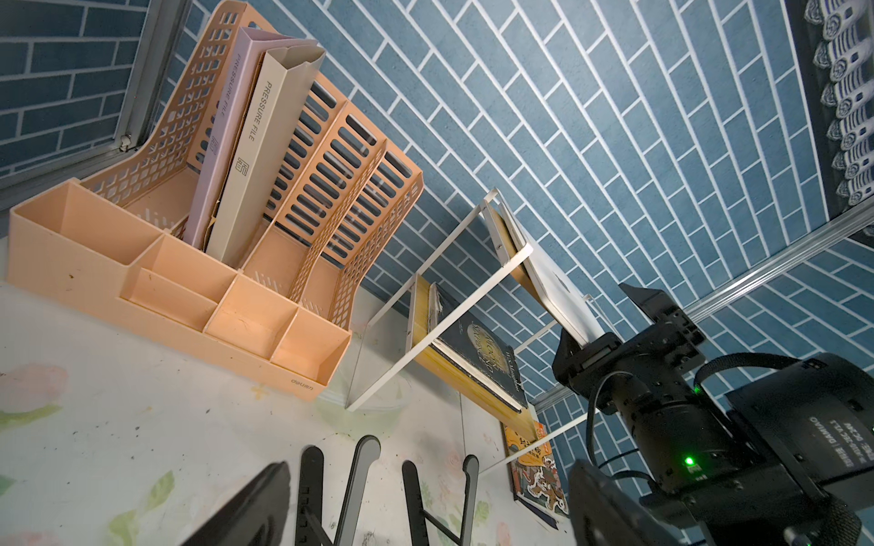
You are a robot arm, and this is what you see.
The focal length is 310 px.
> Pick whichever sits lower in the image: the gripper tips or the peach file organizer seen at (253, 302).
In the image, the gripper tips appear lower than the peach file organizer seen at (253, 302).
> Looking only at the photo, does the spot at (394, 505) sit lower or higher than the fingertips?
The spot at (394, 505) is lower in the photo.
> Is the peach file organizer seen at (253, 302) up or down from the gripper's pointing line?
Move the gripper down.
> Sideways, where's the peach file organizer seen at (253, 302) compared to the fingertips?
It comes to 8.9 inches to the left.
